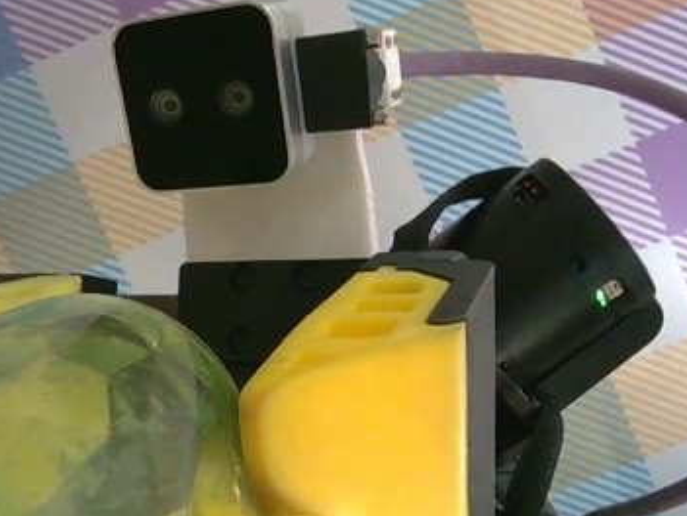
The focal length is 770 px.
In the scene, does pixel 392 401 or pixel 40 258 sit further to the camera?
pixel 40 258

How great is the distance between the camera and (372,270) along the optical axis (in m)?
0.15

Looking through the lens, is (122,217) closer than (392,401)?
No

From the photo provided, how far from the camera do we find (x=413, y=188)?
0.66 meters

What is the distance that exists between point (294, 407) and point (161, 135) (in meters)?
0.10

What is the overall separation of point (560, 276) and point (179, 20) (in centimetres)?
13.4

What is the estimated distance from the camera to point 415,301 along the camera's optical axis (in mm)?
128

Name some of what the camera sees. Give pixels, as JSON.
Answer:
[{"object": "green cup", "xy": [87, 401]}]

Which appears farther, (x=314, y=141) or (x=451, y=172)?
(x=451, y=172)

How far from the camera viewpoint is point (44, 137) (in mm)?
628

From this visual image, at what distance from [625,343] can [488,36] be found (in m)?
0.45

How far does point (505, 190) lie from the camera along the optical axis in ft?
0.83

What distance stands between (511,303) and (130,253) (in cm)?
47.0

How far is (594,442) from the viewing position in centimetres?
70.4

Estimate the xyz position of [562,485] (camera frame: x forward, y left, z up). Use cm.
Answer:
(70.7, -19.5, -20.4)

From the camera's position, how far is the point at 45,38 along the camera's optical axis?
0.62 meters

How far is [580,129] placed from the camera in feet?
2.19

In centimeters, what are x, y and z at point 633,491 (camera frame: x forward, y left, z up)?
(71.2, -25.8, -21.0)
